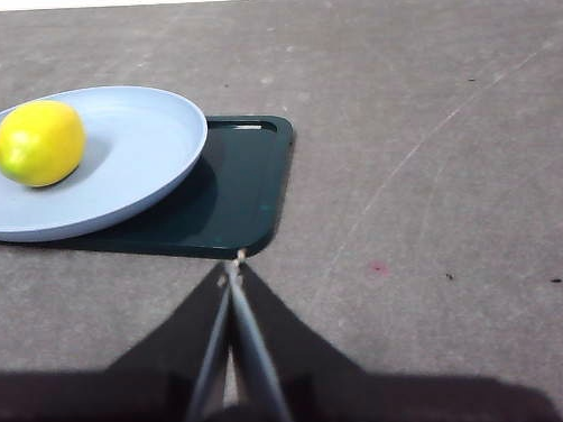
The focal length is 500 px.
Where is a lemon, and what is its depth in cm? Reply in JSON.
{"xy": [38, 147], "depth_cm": 33.4}
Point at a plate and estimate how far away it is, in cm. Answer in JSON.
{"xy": [146, 132], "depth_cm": 40.7}
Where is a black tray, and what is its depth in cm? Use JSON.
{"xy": [223, 211], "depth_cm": 33.2}
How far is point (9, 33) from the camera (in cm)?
70.3
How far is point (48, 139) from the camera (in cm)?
33.9
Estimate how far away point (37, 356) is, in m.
0.259
